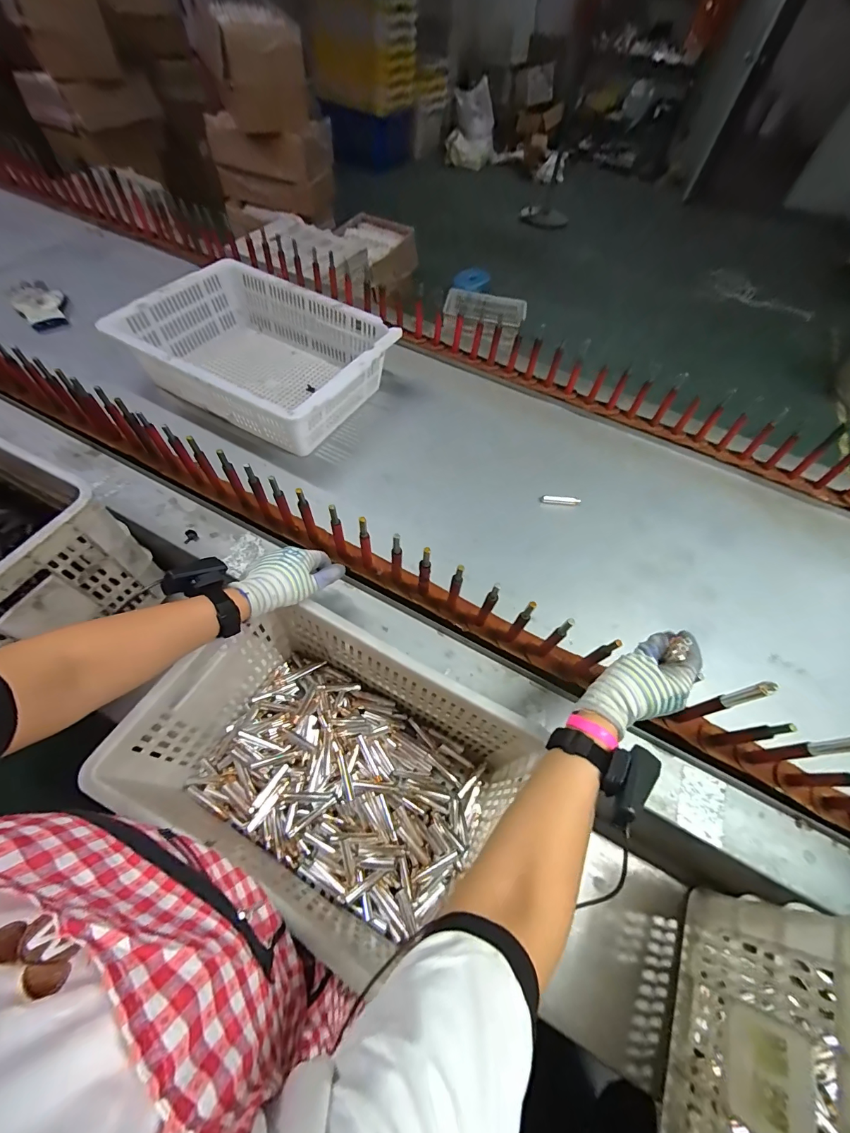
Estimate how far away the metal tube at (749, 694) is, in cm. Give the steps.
Endpoints: (721, 703), (777, 685)
True size ≈ 7.0 cm
Size in pixels = √((777 - 721)² + (703 - 685)²) = 59 px
Focal length ≈ 400 px
Depth = focal length × true size / size in pixels = 400 × 7.0 / 59 = 47.5 cm
